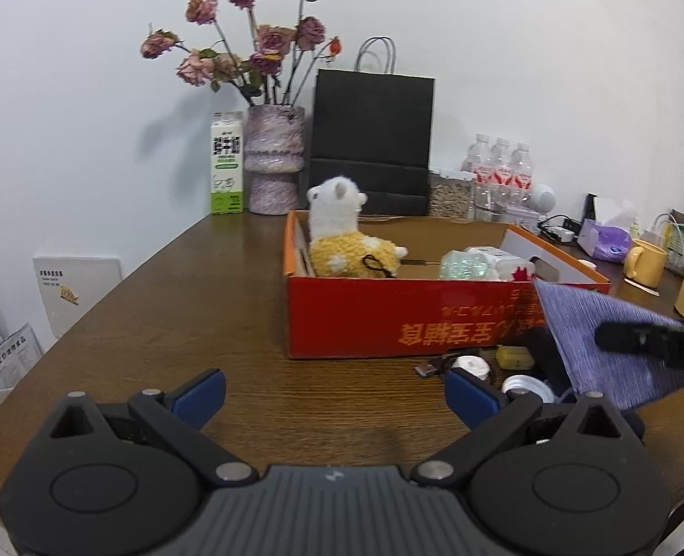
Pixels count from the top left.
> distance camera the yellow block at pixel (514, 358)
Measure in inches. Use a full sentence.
Looking through the camera, the yellow block at pixel (514, 358) is about 10.3 inches away.
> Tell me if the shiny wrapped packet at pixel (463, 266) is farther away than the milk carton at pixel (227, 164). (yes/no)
No
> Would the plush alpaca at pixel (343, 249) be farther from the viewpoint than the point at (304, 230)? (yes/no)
No
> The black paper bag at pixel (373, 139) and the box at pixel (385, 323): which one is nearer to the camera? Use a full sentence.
In the comparison between the black paper bag at pixel (373, 139) and the box at pixel (385, 323), the closer to the camera is the box.
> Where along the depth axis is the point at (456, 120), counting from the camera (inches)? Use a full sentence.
The point at (456, 120) has a depth from the camera of 30.1 inches.
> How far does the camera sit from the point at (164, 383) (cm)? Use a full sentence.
Looking through the camera, the point at (164, 383) is about 22.7 centimetres away.
